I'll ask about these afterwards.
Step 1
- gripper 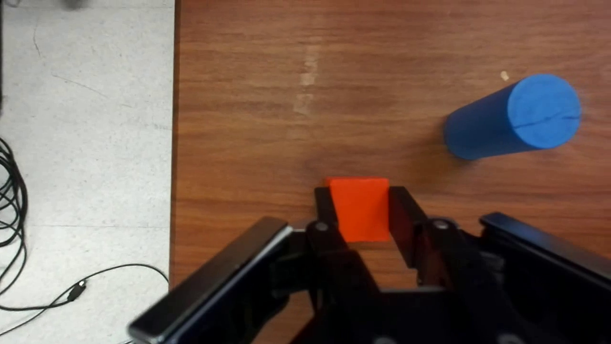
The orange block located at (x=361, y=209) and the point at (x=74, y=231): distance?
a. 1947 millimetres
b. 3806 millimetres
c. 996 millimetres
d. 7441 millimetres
c. 996 millimetres
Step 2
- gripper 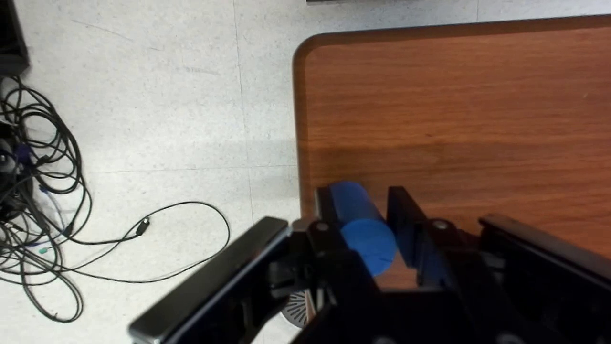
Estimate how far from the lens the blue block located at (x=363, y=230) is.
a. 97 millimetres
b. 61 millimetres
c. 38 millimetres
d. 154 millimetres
d. 154 millimetres
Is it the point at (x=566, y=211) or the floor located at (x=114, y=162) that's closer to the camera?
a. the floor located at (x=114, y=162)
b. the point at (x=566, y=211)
b. the point at (x=566, y=211)
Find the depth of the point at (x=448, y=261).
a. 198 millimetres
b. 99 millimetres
b. 99 millimetres
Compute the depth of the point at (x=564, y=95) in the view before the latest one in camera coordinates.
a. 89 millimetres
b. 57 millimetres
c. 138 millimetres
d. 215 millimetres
c. 138 millimetres
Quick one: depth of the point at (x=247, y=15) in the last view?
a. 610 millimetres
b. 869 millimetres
b. 869 millimetres
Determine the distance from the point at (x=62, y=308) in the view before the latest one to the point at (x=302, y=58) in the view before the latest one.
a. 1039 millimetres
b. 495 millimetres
a. 1039 millimetres
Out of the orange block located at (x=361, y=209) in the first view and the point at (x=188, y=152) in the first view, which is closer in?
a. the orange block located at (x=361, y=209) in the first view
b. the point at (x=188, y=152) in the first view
a. the orange block located at (x=361, y=209) in the first view
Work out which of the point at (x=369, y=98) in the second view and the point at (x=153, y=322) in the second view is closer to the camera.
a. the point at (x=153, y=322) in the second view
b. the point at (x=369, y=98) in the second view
a. the point at (x=153, y=322) in the second view
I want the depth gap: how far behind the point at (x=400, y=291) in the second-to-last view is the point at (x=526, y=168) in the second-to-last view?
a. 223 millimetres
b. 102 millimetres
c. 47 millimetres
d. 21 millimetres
b. 102 millimetres
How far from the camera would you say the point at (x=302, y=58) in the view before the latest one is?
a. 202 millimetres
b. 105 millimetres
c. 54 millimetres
a. 202 millimetres
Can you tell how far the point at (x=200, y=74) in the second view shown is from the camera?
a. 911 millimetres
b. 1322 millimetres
a. 911 millimetres
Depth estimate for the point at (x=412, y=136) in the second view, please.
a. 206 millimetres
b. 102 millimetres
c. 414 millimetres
a. 206 millimetres
